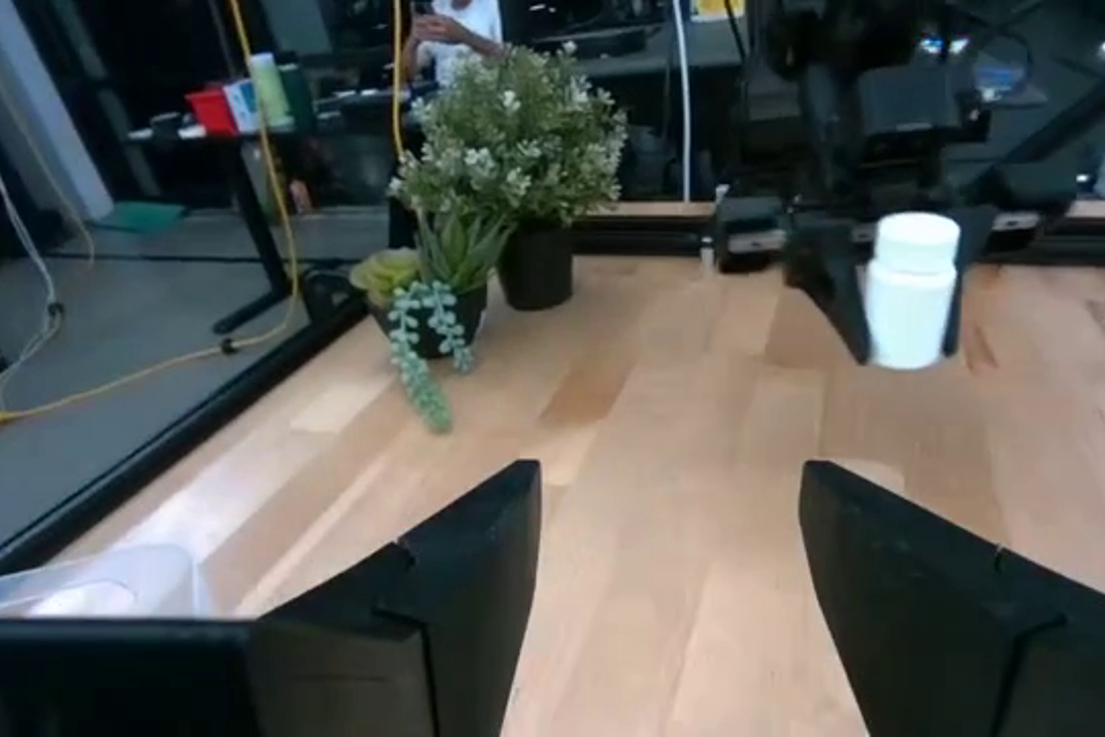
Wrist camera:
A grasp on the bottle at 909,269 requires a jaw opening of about 4 centimetres.
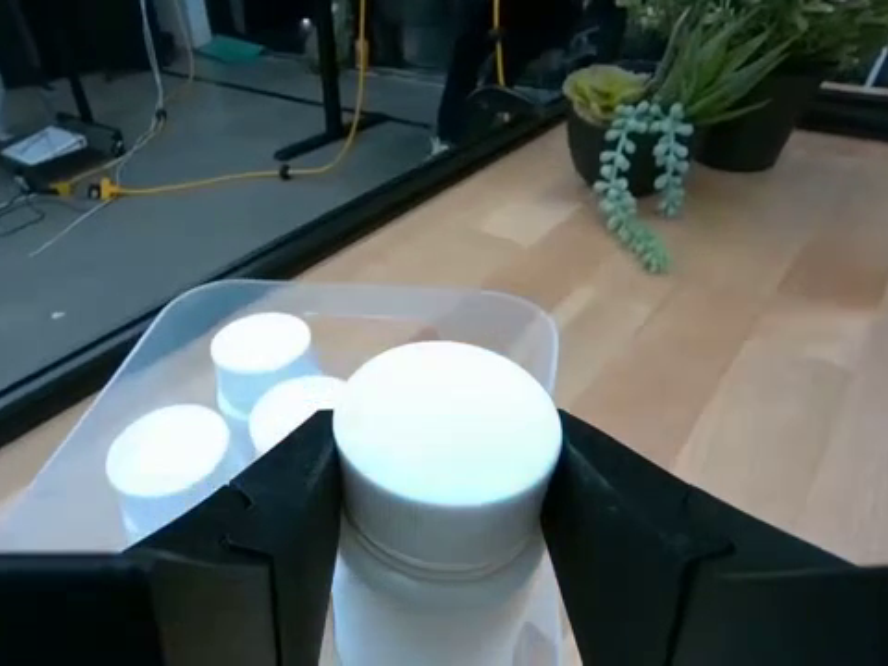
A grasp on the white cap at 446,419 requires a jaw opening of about 3 centimetres.
